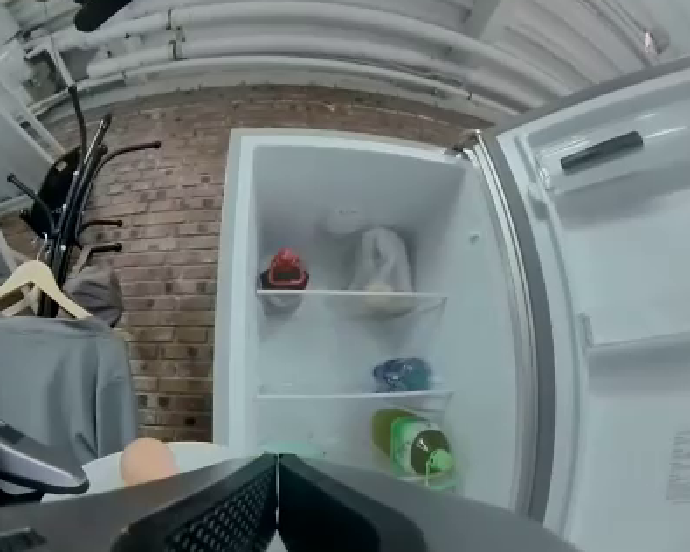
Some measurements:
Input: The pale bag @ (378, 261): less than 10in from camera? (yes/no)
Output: no
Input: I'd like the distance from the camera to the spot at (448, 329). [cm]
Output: roughly 57.1cm
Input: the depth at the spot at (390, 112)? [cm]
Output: roughly 142.8cm
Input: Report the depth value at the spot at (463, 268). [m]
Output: roughly 0.542m
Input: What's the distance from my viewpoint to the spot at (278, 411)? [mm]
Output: roughly 652mm
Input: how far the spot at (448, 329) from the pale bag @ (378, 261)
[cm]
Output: roughly 23.6cm
